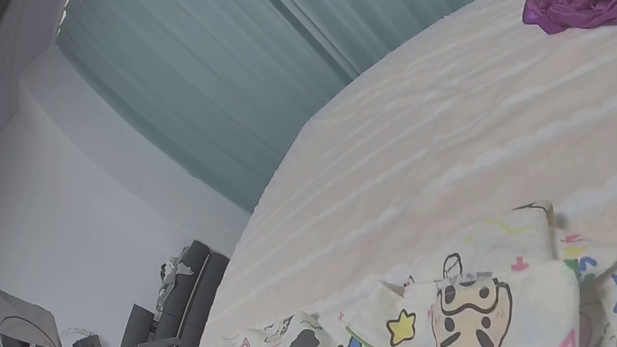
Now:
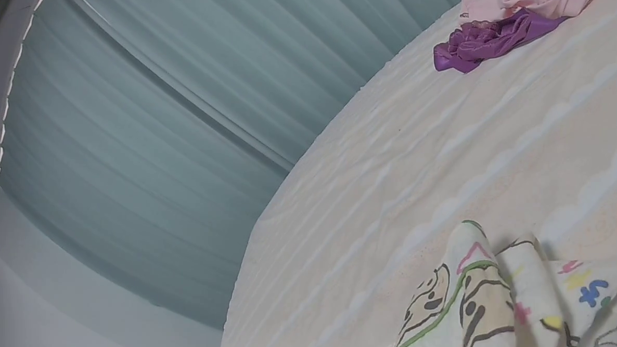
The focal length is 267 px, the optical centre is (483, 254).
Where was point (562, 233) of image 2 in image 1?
[578, 210]
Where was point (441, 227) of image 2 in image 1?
[479, 171]
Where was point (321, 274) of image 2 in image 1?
[360, 183]
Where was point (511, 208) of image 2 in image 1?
[545, 174]
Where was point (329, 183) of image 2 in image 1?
[389, 102]
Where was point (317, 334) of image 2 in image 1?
[342, 233]
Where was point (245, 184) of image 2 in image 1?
[307, 81]
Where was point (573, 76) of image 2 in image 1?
out of view
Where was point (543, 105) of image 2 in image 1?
[608, 91]
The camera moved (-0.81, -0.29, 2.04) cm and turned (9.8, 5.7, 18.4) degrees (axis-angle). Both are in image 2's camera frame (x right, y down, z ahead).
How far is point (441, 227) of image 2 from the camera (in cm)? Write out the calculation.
In image 1: (479, 171)
Lens distortion: small
With the camera's turn undone = (479, 171) rotated by (-9.8, -5.7, -18.4) degrees = (435, 227)
Disparity in x = 435 − 441 = -6 px, too small to triangulate
Depth by eye ≈ 20.2 cm
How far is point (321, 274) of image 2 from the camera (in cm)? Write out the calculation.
In image 1: (360, 183)
Lens distortion: too large to triangulate
Depth by eye ≈ 29.7 cm
